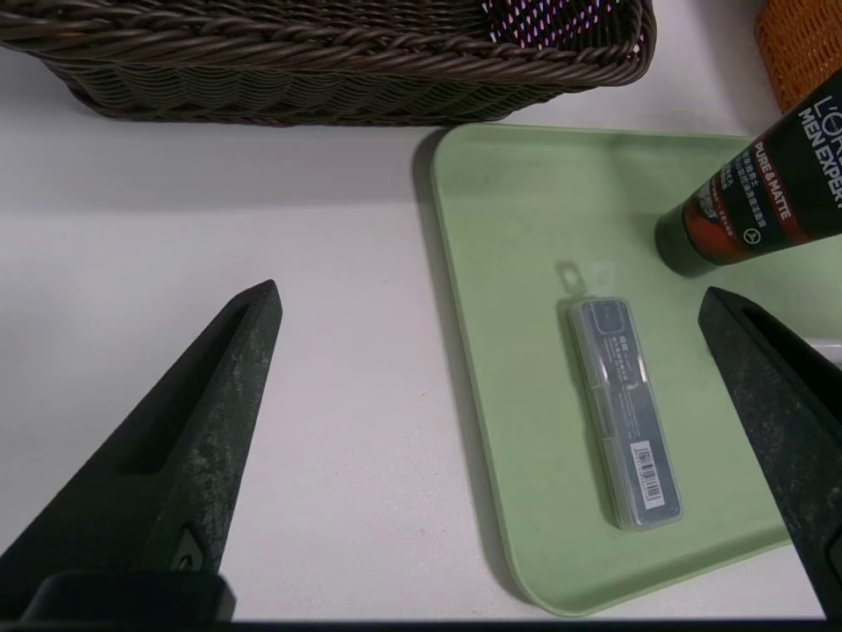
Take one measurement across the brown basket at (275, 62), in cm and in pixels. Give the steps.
Physical size ~ 24.9 cm
Edge pixels: (44, 62), (648, 62)
Apparent size = 648 - 44 = 604 px
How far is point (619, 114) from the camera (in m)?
0.394
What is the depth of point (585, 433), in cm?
30.8
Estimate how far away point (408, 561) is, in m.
0.260
